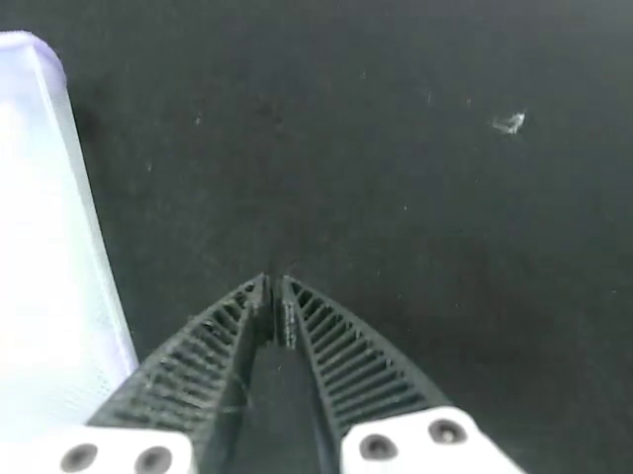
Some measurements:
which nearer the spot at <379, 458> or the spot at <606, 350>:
The spot at <379, 458>.
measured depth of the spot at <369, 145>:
256 mm.
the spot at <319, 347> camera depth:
104 mm.
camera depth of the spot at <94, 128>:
234 mm.
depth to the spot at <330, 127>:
258 mm.
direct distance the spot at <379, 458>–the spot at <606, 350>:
194 mm.
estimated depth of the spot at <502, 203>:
249 mm.
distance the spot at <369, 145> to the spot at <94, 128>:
147 mm.
